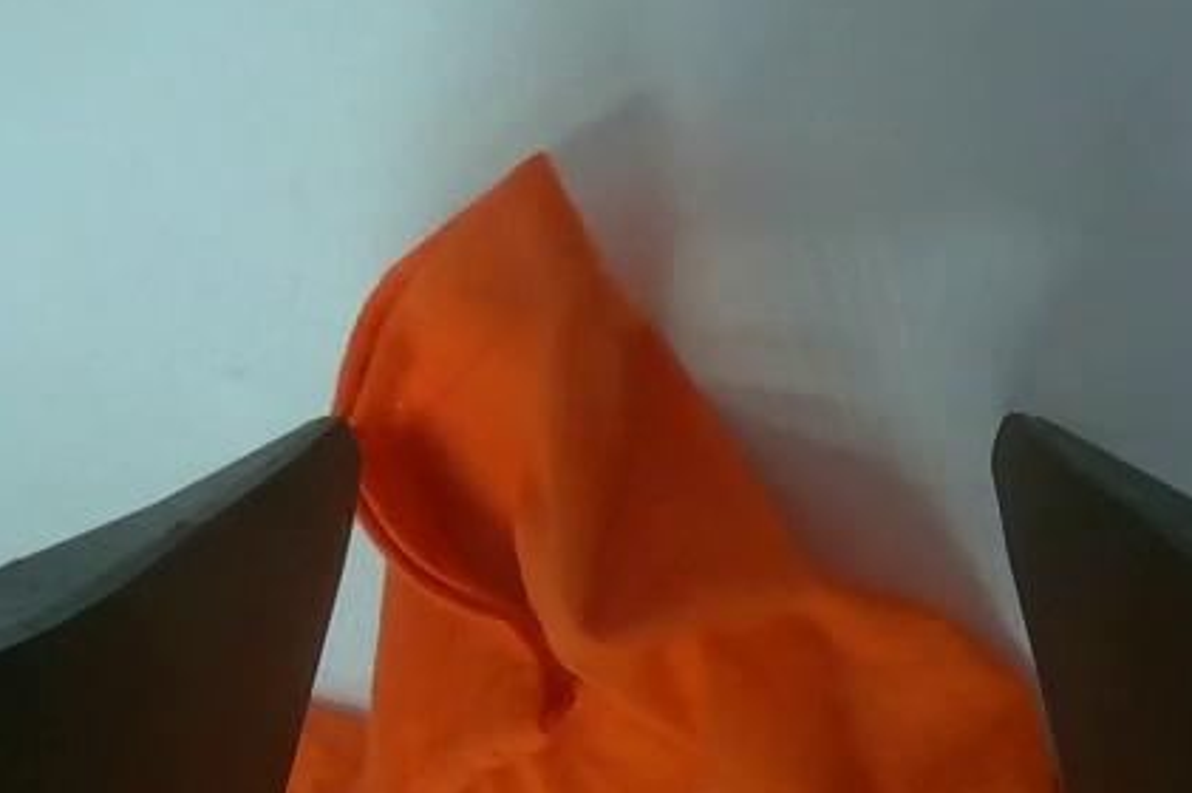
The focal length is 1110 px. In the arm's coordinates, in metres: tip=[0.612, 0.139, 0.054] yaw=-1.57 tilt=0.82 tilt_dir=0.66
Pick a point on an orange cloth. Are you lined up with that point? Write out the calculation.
Orange cloth: pixel (652, 749)
Where the gripper would land if it went straight down: (818, 363)
Gap right in the picture ≈ -0.025 m
Gap up in the picture ≈ -0.076 m
Picture right, in the arm's axes = (cos(yaw), sin(yaw)) = (cos(-1.57), sin(-1.57)) = (0.001, -1.000)
Picture up, in the arm's axes = (-sin(yaw), cos(yaw)) = (1.000, 0.001)
Move = gap right * picture right + gap up * picture up = -0.025 * (0.001, -1.000) + (-0.076) * (1.000, 0.001) = (-0.076, 0.025) m
Goal = tip + move = (0.612, 0.139) + (-0.076, 0.025) = (0.536, 0.164) m
Distance to move = sqrt((-0.076)^2 + 0.025^2) = 0.080 m
Lined up (within 0.02 m)? 0.080 >= 0.02, so no
